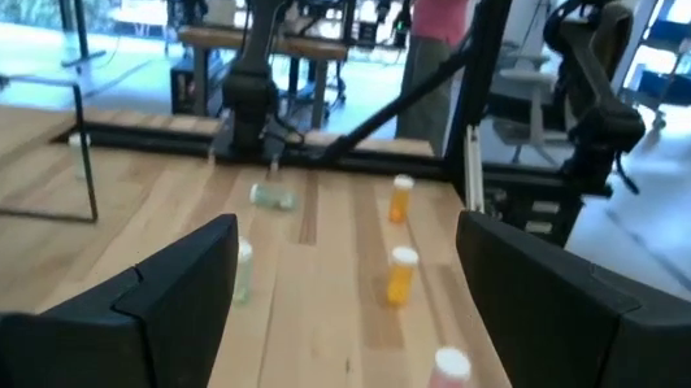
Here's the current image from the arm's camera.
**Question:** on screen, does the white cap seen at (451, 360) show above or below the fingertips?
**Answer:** below

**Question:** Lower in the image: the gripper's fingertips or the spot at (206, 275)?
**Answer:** the spot at (206, 275)

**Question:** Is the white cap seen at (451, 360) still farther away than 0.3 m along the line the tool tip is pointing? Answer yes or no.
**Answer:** no

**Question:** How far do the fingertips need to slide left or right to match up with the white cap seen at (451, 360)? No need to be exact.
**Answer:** right 10 cm

